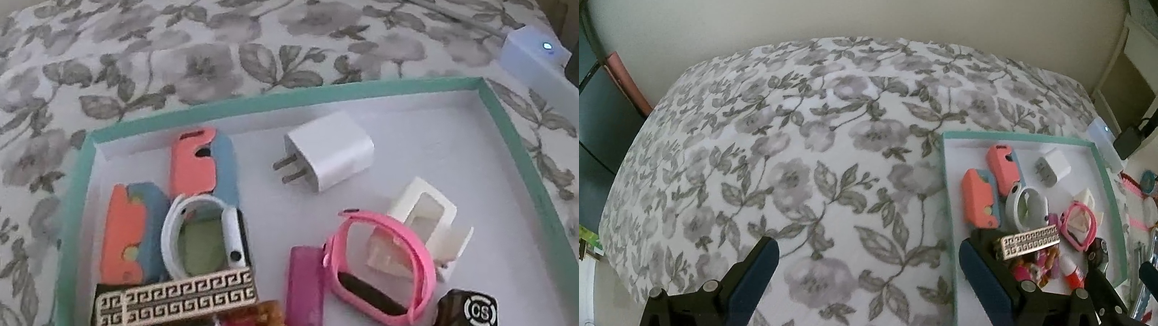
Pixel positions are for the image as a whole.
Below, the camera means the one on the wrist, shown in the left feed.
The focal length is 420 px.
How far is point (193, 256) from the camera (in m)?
0.226
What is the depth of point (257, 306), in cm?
18.6
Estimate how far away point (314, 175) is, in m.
0.244
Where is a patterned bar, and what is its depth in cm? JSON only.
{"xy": [175, 306], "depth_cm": 17.9}
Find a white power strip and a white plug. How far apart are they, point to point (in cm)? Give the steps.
White power strip: at (557, 73), depth ≈ 29.5 cm
White plug: at (333, 148), depth ≈ 24.8 cm
Gap across the image ≈ 20.1 cm
Depth gap = 29.5 − 24.8 = 4.7 cm
Total distance = √(gap across the image² + depth gap²) = √(20.1² + 4.7²) = 20.6 cm
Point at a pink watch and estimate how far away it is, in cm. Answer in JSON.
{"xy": [380, 278], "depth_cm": 23.5}
